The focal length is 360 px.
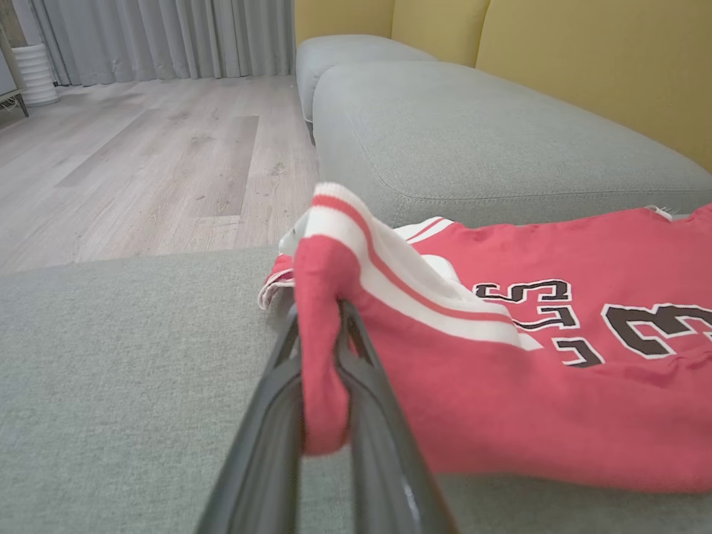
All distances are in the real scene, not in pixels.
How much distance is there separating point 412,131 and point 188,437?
0.589 m

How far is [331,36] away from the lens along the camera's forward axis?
228.5 centimetres

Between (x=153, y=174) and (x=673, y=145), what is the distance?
1.522 metres

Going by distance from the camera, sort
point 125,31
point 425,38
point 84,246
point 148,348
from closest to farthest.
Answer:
point 148,348 < point 84,246 < point 425,38 < point 125,31

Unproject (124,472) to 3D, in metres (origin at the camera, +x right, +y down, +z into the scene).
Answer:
(-0.101, 0.090, 0.143)

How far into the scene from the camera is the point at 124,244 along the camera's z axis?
0.957 metres

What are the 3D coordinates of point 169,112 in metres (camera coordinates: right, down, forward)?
(-1.129, -0.942, 2.119)

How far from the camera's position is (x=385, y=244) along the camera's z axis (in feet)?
0.400

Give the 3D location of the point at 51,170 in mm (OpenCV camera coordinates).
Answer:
(-1256, -402, 1372)

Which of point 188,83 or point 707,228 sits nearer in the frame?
point 707,228

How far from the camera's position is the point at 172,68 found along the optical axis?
3.002 m

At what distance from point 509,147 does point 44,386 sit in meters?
0.612

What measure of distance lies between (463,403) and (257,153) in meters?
1.614

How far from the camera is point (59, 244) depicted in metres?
0.943

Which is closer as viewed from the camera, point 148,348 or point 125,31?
point 148,348

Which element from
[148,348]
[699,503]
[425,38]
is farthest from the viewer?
[425,38]

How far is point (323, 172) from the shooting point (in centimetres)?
100.3

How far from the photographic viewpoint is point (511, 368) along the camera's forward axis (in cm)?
14.1

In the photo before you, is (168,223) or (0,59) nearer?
(168,223)

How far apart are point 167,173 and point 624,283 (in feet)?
4.887

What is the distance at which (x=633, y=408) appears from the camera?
0.153 m

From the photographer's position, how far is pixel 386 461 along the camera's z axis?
0.061 metres

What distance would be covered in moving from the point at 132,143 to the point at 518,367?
1.991 m
